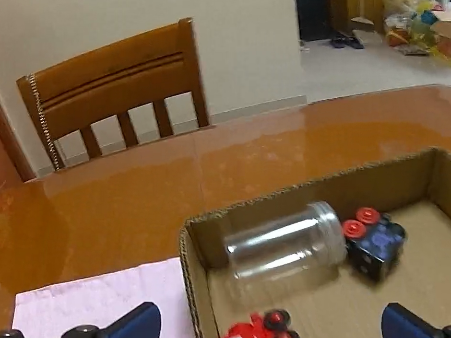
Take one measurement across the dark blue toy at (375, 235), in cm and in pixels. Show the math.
Actual span ≈ 5.5 cm
Endpoints: (352, 267), (390, 217)
Span in the image = √((390 − 352)² + (267 − 217)²) = 63 px
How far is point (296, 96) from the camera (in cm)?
213.0
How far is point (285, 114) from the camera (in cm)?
53.4
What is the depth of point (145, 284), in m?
0.32
